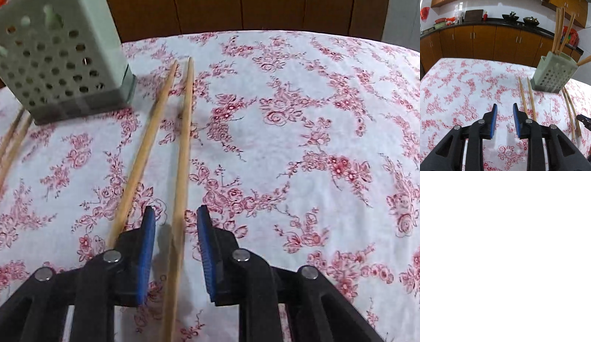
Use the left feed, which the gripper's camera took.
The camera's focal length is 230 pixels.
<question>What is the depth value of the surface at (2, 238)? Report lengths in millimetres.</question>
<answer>128mm</answer>
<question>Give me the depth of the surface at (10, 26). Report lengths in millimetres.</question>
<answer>98mm</answer>
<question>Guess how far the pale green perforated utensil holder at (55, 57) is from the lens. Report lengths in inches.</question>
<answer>5in</answer>
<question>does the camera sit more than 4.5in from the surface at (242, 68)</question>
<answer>yes</answer>
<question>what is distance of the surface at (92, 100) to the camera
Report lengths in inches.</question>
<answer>7in</answer>
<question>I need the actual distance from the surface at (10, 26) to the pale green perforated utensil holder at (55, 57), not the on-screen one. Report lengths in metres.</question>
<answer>0.05m</answer>
